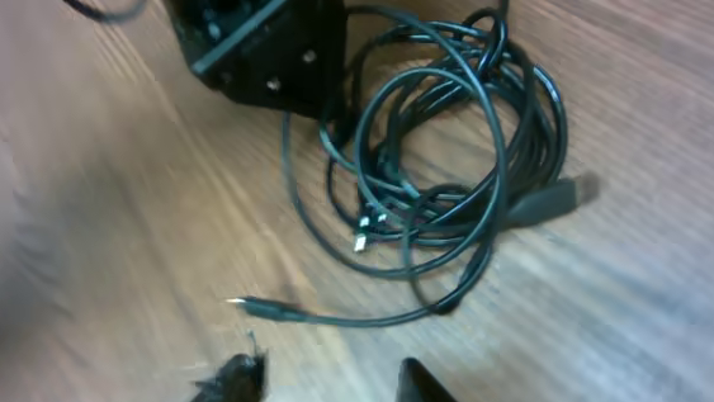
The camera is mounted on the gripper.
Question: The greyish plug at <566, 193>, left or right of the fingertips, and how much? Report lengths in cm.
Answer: Right 11 cm.

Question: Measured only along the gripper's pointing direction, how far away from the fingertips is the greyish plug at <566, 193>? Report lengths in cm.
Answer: Approximately 11 cm.

